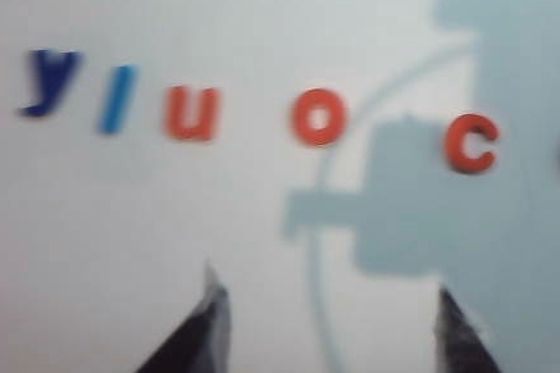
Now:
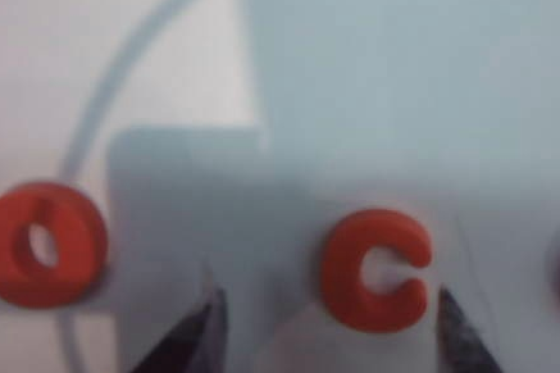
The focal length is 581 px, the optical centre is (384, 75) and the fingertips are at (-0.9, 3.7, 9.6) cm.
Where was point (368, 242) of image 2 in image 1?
[467, 128]
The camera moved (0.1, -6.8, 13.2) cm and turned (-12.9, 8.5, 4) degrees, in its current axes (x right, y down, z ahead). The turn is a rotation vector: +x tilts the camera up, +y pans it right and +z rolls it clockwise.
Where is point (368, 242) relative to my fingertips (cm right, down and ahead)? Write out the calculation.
Same point in image 1: (467, 128)
Lens distortion: small
Without the rotation = (467, 128) rotated by (12.9, -8.5, -4) degrees = (379, -6)
Parallax in y = -6 − 242 = -248 px
Pixels from centre = -6 − 75 = -81 px
Depth = (focal length × move down − pixels from centre × move ahead) / parallax = (581 × (-6.8) − (-81) × 13.2) / (-248) = (-3950.8 − (-1069.2)) / (-248) = -2881.6 / (-248) = 11.6 cm
Right of the camera = (x − centre x) × depth / focal length = (368 − 384) × 11.6 / 581 = -0.3 cm
Down from the camera = (y − centre y) × depth / focal length = (242 − 75) × 11.6 / 581 = 3.3 cm
From the fingertips = (right, down, depth) − fingertips = (-0.3, 3.3, 11.6) − (-0.9, 3.7, 9.6) = (0.6, -0.4, 2.0) cm
Between the fingers? no
